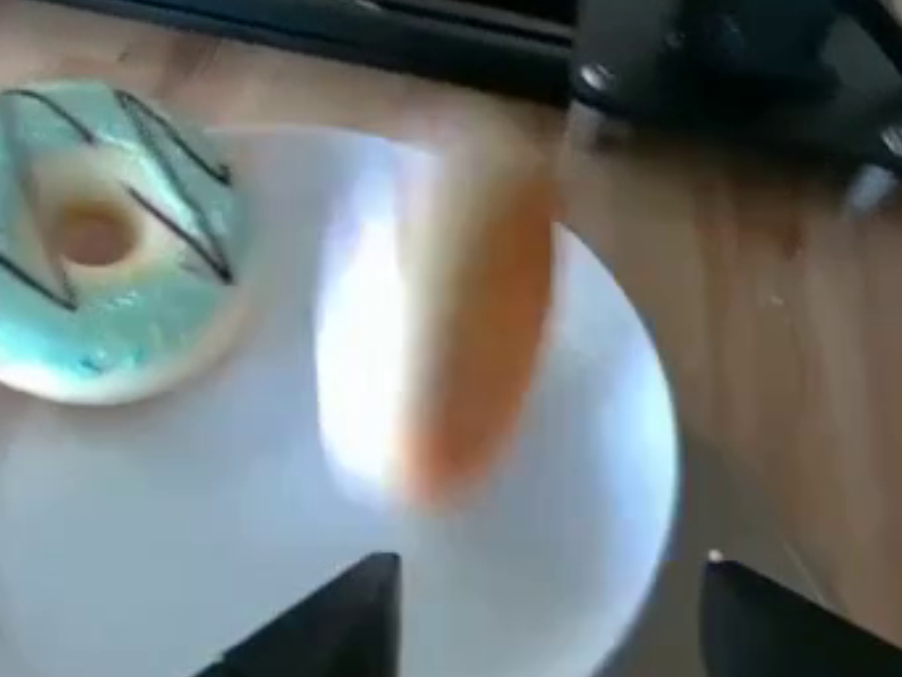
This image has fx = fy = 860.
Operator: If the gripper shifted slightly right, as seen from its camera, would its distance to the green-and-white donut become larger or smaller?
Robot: larger
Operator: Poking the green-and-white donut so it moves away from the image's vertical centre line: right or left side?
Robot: right
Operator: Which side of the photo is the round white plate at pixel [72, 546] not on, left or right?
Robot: right
